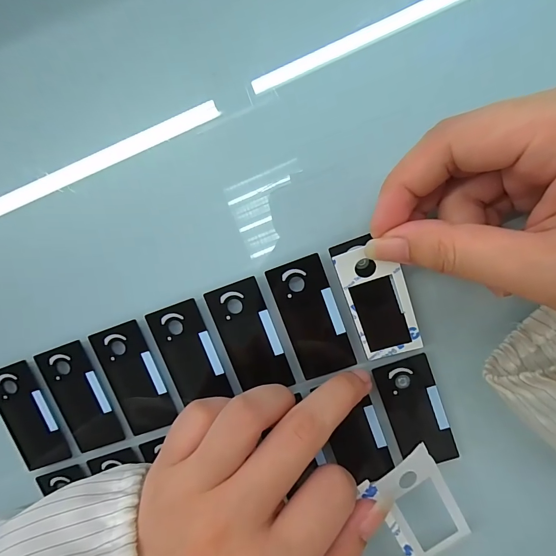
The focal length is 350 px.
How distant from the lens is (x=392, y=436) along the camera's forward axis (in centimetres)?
18.2

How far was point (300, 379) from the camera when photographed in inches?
7.07

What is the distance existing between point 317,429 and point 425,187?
0.328 ft

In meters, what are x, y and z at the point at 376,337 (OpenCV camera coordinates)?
(0.048, 0.029, 0.171)

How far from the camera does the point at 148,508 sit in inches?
5.68

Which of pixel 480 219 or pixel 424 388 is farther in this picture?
pixel 424 388

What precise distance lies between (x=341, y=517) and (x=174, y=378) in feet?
0.331

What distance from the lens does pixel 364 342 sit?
0.564 feet

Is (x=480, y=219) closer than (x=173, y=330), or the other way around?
(x=480, y=219)

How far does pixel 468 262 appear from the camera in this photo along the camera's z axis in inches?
4.89

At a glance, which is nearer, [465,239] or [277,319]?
[465,239]

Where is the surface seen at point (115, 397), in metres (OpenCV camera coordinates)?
(-0.087, 0.064, 0.188)

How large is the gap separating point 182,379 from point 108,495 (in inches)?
2.24

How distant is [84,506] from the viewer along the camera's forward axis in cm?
14.7

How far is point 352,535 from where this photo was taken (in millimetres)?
143

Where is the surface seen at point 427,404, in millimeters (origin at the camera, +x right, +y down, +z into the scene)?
(76, 64, 178)

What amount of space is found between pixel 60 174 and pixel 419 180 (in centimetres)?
191.0

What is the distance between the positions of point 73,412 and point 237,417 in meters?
0.118

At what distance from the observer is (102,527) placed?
0.470 feet

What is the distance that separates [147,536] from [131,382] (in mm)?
71

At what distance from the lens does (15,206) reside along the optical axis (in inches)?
59.72
